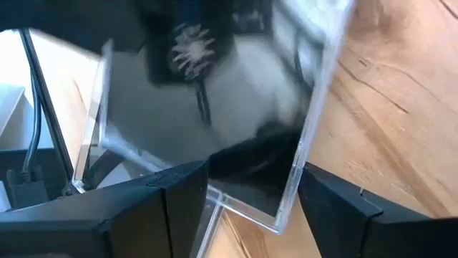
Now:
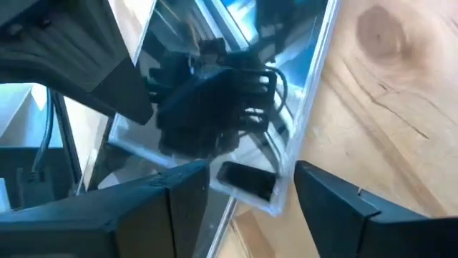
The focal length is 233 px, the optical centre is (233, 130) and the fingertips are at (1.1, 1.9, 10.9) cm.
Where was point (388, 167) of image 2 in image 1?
[370, 144]
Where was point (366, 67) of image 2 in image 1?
[346, 44]
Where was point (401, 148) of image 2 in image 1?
[383, 125]
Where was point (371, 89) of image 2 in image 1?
[352, 67]
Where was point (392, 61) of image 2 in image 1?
[371, 36]
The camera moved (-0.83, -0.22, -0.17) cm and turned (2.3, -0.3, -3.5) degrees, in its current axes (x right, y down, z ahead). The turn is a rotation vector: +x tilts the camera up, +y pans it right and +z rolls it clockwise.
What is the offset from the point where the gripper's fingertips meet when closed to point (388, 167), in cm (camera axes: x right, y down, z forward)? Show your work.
In image 1: (370, 144)
Lens distortion: small, but the point shifts too little to triangulate reliably
Estimated depth ~ 9.6 cm
Right of the camera = (x - centre x) * depth / focal length = (388 - 233) * 9.6 / 233 = 6.4 cm
Down from the camera = (y - centre y) * depth / focal length = (167 - 130) * 9.6 / 233 = 1.5 cm
Offset = (right, down, depth) - fingertips = (6.4, 1.5, 9.6) - (1.1, 1.9, 10.9) = (5.3, -0.4, -1.3) cm
If I closed now, would that point be between the fingertips? no
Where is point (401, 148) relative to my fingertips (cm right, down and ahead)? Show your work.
In image 1: (383, 125)
Lens distortion: small, but the point shifts too little to triangulate reliably
Estimated depth ~ 9.4 cm
Right of the camera = (x - centre x) * depth / focal length = (401 - 233) * 9.4 / 233 = 6.8 cm
Down from the camera = (y - centre y) * depth / focal length = (148 - 130) * 9.4 / 233 = 0.7 cm
Offset = (right, down, depth) - fingertips = (6.8, 0.7, 9.4) - (1.1, 1.9, 10.9) = (5.7, -1.2, -1.5) cm
If I closed now, would that point be between the fingertips? no
